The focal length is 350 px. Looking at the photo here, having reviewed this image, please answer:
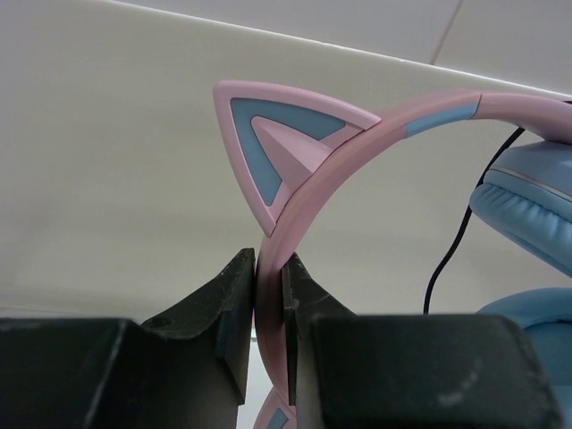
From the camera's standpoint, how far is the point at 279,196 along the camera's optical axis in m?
0.12

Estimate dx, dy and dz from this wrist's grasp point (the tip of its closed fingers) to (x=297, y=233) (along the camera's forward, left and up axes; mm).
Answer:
(-28, -9, 11)

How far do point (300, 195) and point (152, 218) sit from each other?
43.7 centimetres

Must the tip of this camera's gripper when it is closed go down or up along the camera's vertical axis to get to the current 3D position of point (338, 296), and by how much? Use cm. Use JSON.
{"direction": "down", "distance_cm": 12.9}

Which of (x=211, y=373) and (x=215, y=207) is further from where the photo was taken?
(x=215, y=207)

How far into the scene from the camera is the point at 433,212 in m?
0.52

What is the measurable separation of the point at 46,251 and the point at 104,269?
88 mm

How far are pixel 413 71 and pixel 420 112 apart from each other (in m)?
0.31

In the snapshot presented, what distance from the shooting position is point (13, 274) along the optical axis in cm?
58.5

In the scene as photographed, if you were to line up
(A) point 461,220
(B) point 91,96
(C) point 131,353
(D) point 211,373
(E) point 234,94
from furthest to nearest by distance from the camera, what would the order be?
(A) point 461,220 → (B) point 91,96 → (E) point 234,94 → (D) point 211,373 → (C) point 131,353

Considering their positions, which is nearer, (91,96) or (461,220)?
(91,96)

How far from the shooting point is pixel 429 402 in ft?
0.10

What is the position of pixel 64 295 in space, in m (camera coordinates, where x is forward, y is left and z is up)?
(0.632, 0.408, -0.139)

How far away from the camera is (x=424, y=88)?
0.39 metres

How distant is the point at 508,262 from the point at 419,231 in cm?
20.1

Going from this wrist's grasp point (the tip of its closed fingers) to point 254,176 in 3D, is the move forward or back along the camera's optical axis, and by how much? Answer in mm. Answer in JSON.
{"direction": "back", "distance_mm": 34}

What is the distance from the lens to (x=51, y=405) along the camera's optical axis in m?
0.03

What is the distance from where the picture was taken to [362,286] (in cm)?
64.2

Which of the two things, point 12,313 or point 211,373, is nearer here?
point 211,373

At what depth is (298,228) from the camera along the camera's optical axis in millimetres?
120

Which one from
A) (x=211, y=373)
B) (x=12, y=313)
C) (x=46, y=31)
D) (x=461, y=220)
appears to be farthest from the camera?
(x=12, y=313)

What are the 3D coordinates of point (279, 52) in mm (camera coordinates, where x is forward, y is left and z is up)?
(357, 9, 171)

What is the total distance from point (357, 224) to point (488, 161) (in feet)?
0.63

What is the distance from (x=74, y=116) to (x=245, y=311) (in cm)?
39.8

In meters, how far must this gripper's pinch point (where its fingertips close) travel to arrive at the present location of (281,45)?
0.28

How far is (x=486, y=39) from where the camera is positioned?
1.198 feet

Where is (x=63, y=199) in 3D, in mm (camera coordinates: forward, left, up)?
(475, 308, 27)
